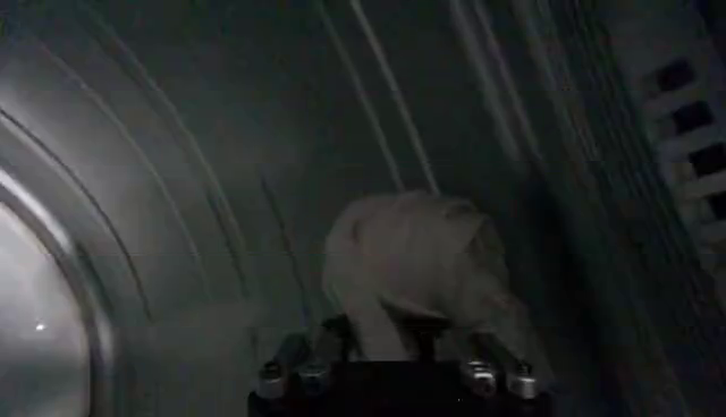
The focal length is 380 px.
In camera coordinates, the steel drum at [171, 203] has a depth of 211mm.
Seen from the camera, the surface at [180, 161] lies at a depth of 207mm.
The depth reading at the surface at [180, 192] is 210mm.
